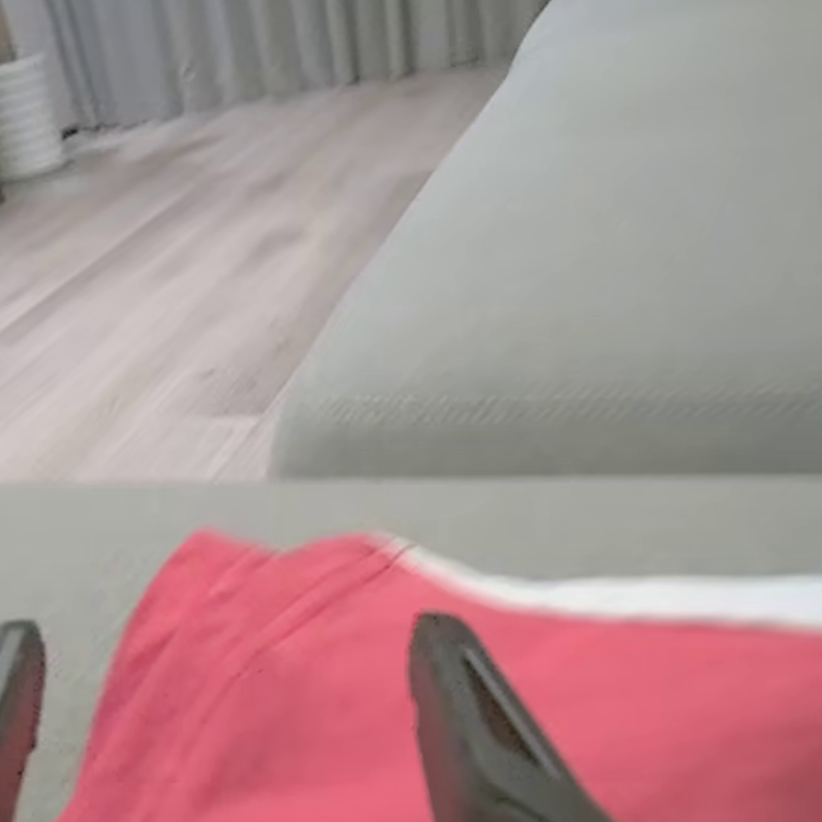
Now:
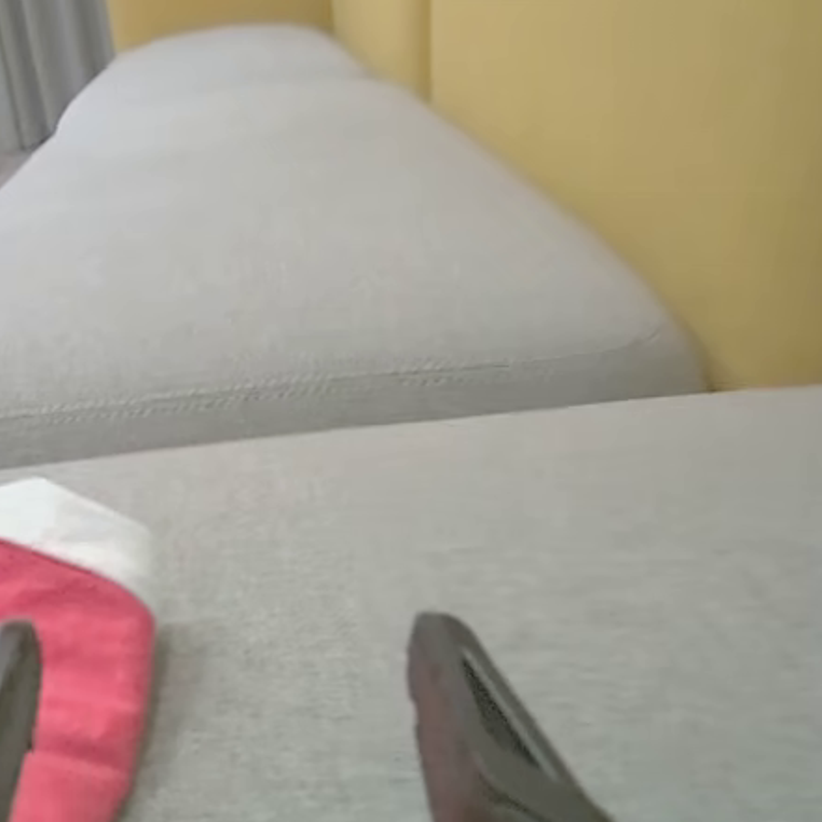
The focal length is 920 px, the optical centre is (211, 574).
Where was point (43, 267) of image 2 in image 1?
[561, 223]
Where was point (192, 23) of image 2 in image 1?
out of view
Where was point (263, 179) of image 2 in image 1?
out of view
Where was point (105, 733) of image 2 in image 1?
out of view
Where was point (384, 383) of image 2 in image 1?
out of view
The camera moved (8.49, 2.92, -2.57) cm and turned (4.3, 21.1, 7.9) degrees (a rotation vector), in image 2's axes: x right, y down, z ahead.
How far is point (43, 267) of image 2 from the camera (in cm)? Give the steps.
In image 1: (561, 223)
Lens distortion: small
With the camera's turn undone = (561, 223) rotated by (-4.3, -21.1, -7.9) degrees = (162, 299)
Parallax in x = 162 - 43 = 119 px
Pixels from centre = 162 - 211 = -49 px
Depth = (focal length * move right - pixels from centre * move ahead) / parallax = (920 * 8.49 - (-49) * (-2.57)) / 119 = (7810.8 - 125.93) / 119 = 7684.87 / 119 = 64.6 cm
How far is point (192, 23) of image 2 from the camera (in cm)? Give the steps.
In image 1: out of view, so can't triangulate
Depth by eye ≈ 240.5 cm
